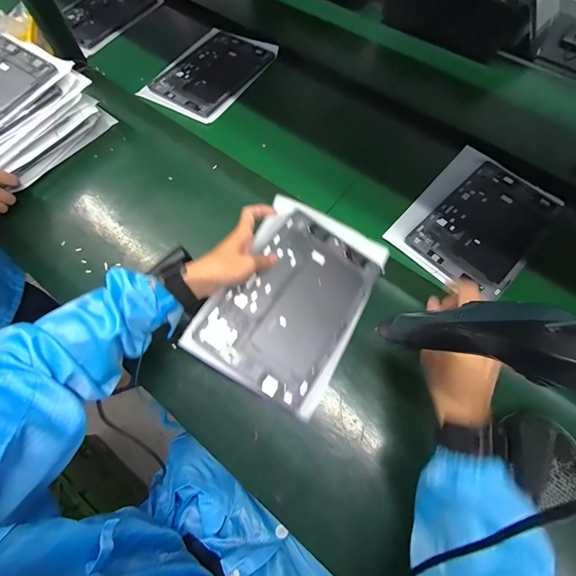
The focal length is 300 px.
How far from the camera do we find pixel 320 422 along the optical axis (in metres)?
0.403

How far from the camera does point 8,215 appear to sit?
54.0 cm

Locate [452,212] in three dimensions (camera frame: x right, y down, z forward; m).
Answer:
(0.290, -0.132, 0.532)

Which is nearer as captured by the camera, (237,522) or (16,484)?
(16,484)

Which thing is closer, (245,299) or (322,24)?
(245,299)

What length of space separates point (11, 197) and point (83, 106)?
0.209 metres

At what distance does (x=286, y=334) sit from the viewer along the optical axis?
416mm

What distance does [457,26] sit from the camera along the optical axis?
2.333 feet

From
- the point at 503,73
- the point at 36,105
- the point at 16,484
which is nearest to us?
the point at 16,484

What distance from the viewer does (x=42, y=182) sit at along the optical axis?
0.577 m

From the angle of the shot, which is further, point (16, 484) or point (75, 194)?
point (75, 194)

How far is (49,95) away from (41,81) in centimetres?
2.4

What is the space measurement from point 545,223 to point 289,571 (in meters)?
0.689

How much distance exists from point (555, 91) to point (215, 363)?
0.968 meters

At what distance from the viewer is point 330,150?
0.595m

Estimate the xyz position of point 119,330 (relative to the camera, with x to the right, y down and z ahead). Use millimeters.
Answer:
(-182, 46, 326)

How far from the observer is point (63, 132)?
0.561m

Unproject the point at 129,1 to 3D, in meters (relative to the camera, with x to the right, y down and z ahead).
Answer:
(-0.430, -0.778, 0.822)

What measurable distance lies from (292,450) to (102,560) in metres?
0.213

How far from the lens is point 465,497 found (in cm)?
26.0

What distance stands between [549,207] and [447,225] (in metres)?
0.188

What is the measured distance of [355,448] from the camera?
0.393 metres

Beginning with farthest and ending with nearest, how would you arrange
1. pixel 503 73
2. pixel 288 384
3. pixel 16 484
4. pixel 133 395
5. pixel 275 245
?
pixel 133 395 → pixel 503 73 → pixel 275 245 → pixel 288 384 → pixel 16 484
